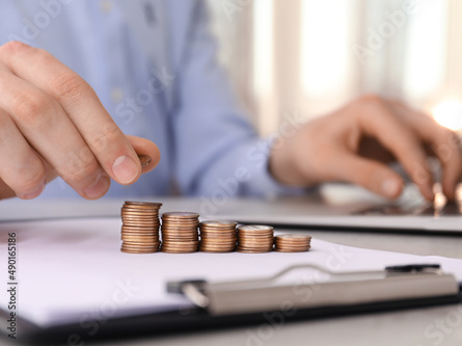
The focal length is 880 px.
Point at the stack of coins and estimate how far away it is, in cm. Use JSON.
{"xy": [140, 228], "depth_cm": 41.9}
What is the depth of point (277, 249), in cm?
42.3
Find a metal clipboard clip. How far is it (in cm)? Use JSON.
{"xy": [319, 291], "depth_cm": 35.2}
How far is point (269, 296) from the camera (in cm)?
34.5
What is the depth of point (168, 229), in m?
0.42
